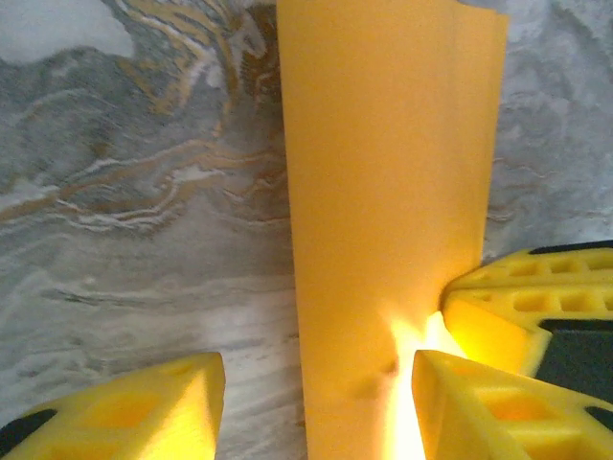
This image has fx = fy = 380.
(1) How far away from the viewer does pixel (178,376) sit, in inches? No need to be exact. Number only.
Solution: 3
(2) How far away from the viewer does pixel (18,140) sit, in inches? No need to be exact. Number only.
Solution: 3
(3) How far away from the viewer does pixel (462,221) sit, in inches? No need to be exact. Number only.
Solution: 5
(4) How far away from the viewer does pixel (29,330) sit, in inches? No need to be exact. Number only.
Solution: 3
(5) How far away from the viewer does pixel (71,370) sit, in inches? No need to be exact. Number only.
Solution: 3
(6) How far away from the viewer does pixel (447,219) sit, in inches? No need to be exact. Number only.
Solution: 5
